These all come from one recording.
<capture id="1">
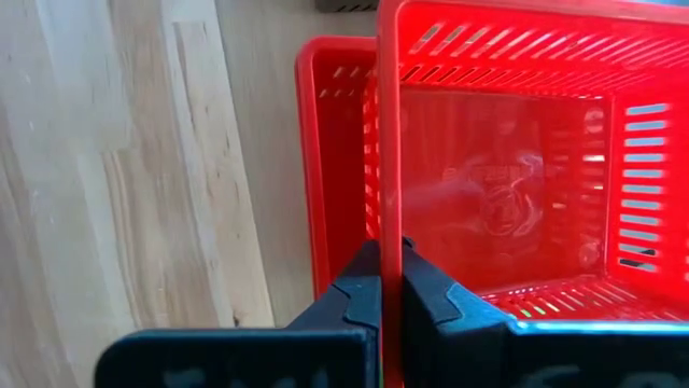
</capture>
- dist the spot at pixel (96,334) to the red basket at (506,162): 14 inches.
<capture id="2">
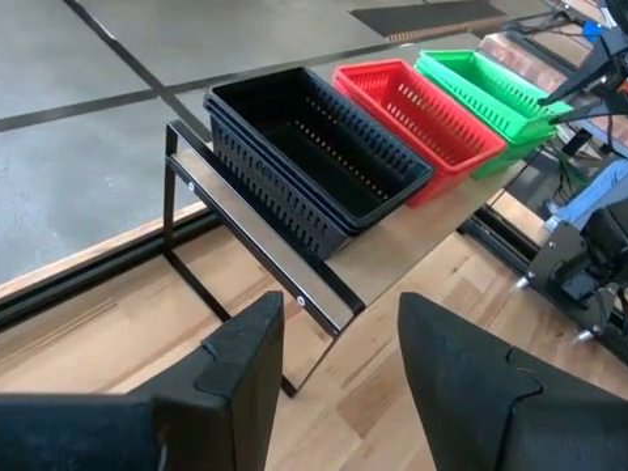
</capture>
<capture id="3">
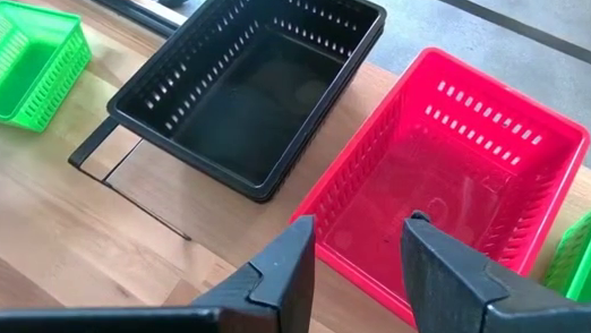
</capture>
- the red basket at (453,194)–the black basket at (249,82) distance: 7 inches.
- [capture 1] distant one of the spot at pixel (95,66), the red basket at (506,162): The spot at pixel (95,66).
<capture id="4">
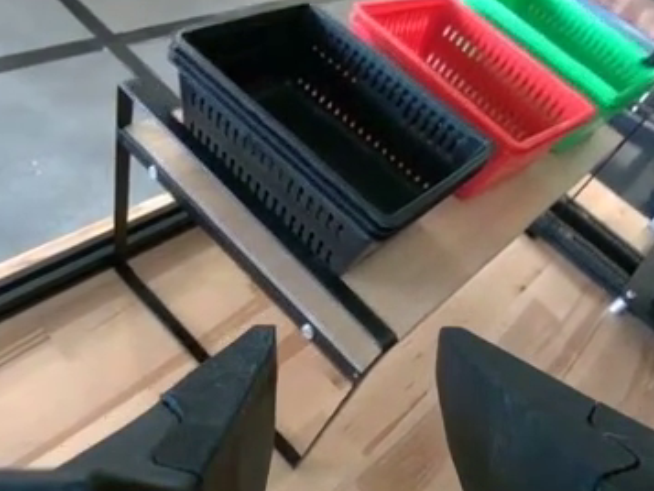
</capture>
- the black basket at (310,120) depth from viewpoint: 15 inches.
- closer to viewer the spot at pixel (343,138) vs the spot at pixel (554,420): The spot at pixel (554,420).
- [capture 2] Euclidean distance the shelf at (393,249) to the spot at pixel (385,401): 7 inches.
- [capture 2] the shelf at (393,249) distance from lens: 14 inches.
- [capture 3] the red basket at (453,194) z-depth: 11 inches.
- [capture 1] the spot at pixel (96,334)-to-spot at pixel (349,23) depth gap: 2 inches.
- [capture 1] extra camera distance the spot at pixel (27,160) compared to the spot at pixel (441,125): 3 inches.
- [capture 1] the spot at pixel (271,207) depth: 13 inches.
